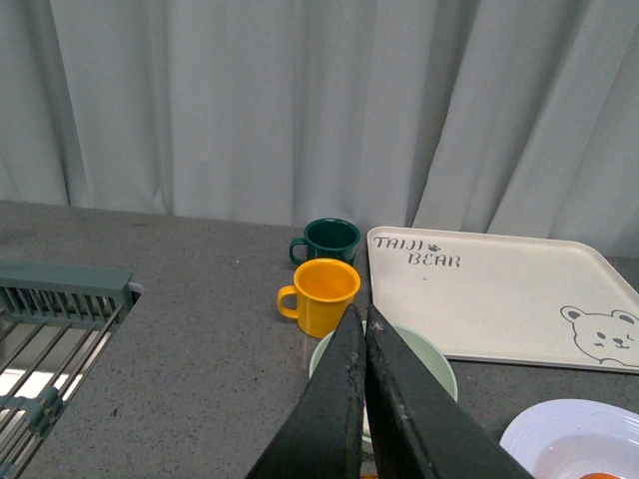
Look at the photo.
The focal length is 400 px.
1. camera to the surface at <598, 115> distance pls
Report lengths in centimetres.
Maybe 54.3 centimeters.
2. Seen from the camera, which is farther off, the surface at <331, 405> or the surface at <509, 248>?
The surface at <509, 248>, I'd say.
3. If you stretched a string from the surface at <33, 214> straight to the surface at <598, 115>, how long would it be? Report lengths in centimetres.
roughly 90.2 centimeters
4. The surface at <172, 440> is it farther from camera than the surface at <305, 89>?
No
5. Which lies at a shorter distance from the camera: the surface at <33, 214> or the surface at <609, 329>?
It looks like the surface at <609, 329> is nearer.
